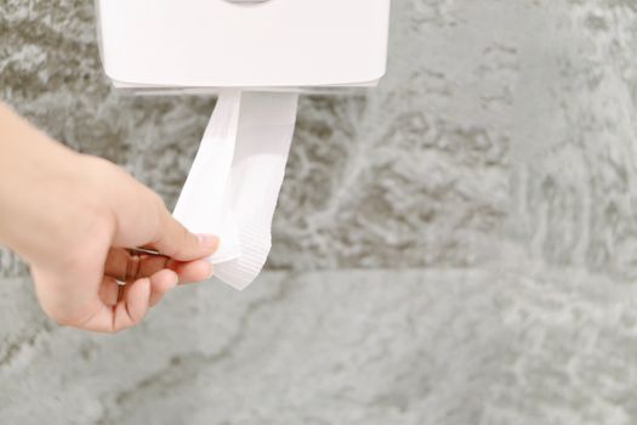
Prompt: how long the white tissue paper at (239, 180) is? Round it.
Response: Around 0.17 m long.

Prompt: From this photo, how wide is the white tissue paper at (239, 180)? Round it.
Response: 0.08 m, roughly.

